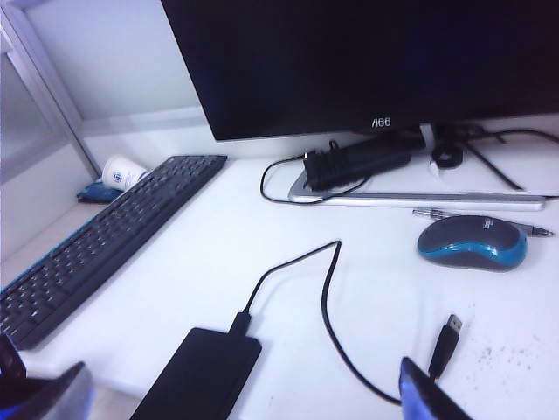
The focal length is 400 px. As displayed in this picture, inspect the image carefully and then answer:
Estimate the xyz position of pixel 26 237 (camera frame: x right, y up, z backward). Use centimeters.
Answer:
(-52.9, -5.9, -81.9)

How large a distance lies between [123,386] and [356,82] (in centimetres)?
41.5

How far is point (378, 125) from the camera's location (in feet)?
1.644

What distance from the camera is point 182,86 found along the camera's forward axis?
29.06 inches

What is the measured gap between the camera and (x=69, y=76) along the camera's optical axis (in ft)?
2.737

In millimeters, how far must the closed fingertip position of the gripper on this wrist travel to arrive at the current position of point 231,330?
309

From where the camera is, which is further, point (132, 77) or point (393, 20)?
point (132, 77)

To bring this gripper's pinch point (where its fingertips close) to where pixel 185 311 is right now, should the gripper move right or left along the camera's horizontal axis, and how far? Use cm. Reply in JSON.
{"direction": "left", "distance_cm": 10.2}

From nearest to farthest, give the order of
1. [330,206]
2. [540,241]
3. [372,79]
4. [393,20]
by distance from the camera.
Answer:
1. [540,241]
2. [393,20]
3. [372,79]
4. [330,206]

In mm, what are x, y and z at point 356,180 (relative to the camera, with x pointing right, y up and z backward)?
(103, 40, -568)

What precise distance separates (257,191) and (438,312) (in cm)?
35.3

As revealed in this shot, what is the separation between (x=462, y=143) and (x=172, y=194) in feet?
1.464

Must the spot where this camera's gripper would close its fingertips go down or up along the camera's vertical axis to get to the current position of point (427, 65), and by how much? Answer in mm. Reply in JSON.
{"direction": "up", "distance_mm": 193}

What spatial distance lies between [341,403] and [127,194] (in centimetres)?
53.7

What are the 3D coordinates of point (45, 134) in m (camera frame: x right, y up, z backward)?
(-0.524, 0.163, -0.876)

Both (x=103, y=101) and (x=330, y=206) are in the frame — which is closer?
(x=330, y=206)

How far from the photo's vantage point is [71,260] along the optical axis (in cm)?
56.2

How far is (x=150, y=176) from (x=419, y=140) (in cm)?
47.8

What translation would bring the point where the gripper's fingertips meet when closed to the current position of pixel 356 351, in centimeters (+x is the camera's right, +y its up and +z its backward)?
(7.1, -8.6, -24.8)

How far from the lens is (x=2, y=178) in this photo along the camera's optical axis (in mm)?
782

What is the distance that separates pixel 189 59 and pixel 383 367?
46.8cm

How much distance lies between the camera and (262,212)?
57.5 cm

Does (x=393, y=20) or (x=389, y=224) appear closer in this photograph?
(x=393, y=20)

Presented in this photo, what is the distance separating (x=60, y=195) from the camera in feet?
2.896

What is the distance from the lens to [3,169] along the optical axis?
792 mm

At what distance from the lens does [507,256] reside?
0.357 m

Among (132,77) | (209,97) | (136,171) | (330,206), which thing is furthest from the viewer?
(136,171)
